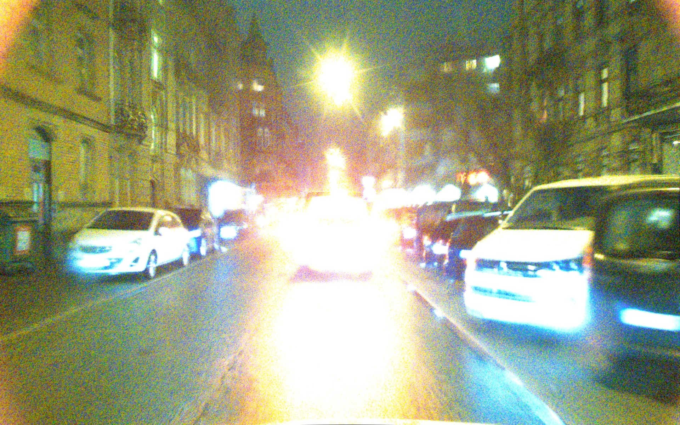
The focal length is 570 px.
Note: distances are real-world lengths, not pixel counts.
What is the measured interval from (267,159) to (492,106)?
1938 inches

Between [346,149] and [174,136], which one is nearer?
[174,136]

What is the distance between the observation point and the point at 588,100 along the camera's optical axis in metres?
26.9

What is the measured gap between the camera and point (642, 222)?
561 cm

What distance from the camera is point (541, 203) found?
24.7ft

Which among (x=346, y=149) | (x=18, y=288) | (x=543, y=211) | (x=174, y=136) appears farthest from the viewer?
(x=346, y=149)

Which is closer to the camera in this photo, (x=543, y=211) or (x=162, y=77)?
(x=543, y=211)

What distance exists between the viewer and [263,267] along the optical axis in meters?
15.2

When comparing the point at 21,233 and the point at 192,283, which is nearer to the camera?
the point at 192,283

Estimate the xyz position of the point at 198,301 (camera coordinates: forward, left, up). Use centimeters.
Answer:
(950, 244, -147)

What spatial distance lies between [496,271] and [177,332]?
162 inches

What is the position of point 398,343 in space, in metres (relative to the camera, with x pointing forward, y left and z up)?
(6.72, -0.62, -1.51)

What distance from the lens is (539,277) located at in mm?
6719

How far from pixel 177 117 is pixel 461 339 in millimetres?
25839

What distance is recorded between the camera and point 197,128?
33.6 metres

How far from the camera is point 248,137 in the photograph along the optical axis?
7097 cm

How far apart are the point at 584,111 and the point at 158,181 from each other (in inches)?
801

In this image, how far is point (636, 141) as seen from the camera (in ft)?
74.9

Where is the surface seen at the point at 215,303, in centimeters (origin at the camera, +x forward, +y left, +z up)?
(953, 216, -150)

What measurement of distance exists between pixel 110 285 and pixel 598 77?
22895 millimetres

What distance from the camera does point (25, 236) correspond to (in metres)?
12.6

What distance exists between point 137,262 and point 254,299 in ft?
10.8

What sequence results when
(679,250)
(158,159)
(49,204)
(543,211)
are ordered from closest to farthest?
(679,250)
(543,211)
(49,204)
(158,159)
